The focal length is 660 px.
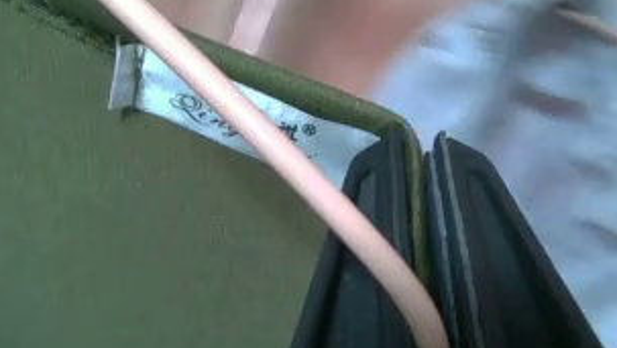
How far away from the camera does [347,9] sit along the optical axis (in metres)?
0.66

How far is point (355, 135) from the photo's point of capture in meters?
0.14

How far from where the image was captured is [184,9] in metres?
0.75

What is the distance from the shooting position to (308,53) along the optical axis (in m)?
0.70
